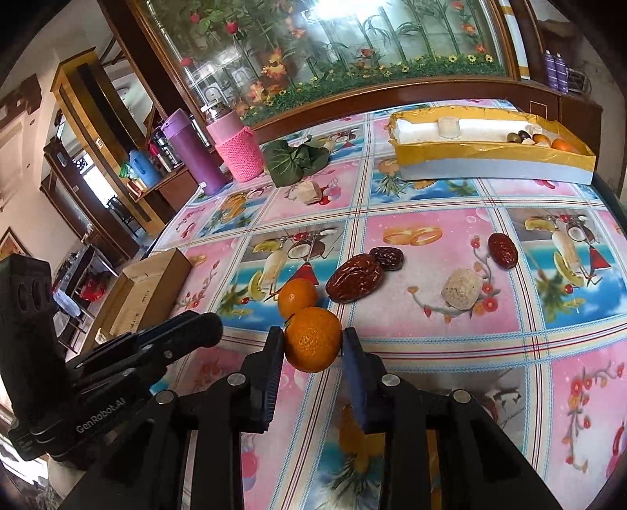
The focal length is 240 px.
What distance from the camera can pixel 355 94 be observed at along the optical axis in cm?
92.5

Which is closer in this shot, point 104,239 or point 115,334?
point 115,334

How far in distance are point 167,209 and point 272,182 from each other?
2.057 m

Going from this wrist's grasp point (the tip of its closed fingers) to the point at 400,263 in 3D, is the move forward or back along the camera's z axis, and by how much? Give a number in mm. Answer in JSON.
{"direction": "forward", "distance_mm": 46}

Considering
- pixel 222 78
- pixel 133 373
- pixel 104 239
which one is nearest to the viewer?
pixel 133 373

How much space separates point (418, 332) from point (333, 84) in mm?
1309

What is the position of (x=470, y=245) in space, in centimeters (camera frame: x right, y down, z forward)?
(13.3, -2.1, 16.7)

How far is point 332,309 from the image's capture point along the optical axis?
0.607 ft

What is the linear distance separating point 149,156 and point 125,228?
233.3cm

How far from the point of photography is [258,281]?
242mm

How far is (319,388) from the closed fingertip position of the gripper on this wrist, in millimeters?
45

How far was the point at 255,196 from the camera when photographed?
391mm

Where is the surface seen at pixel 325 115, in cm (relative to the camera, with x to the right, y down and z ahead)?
(7.9, -79.7, 105.2)

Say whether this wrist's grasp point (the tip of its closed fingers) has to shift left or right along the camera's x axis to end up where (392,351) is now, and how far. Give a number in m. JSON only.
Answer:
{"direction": "right", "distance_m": 0.052}

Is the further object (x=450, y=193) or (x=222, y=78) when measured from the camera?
(x=222, y=78)

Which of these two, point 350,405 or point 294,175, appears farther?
point 294,175

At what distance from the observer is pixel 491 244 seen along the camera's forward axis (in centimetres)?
14.6

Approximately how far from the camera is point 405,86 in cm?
82.0

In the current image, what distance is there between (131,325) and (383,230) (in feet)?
1.218

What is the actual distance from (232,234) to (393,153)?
0.871ft

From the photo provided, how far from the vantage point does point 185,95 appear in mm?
1039

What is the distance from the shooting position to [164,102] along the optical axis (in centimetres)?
111.0

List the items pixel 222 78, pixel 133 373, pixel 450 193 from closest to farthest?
pixel 133 373 < pixel 450 193 < pixel 222 78

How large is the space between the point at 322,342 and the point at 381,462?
3.23 inches

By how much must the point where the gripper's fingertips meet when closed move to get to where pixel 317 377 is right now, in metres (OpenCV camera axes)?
(0.004, 0.036, 0.023)

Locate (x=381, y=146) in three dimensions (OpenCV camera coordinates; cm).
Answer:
(11.6, -20.1, 34.2)

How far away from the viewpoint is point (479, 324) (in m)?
0.128
